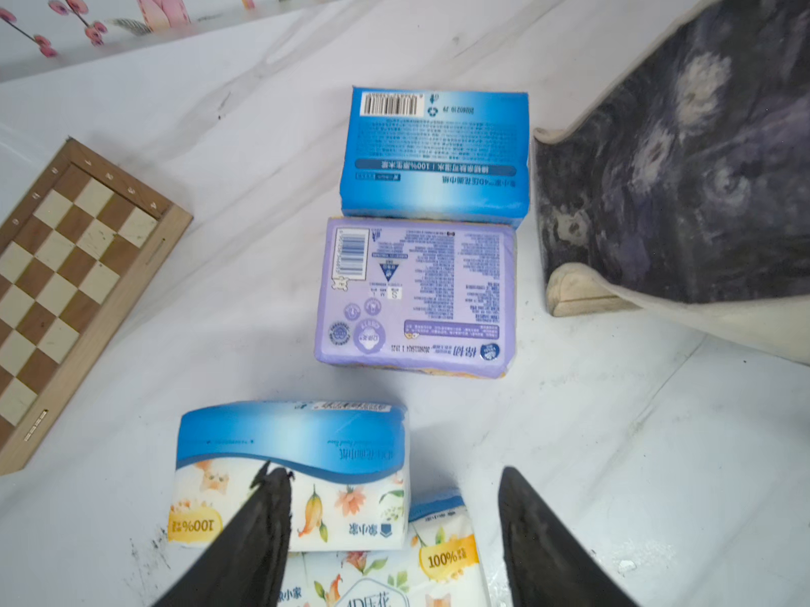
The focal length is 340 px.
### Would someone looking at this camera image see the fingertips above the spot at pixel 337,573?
yes

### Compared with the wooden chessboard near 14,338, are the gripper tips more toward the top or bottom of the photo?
bottom

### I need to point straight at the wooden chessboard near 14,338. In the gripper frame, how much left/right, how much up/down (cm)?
left: 30.2 cm, down: 6.2 cm

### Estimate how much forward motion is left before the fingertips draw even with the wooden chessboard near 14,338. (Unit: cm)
16.4 cm

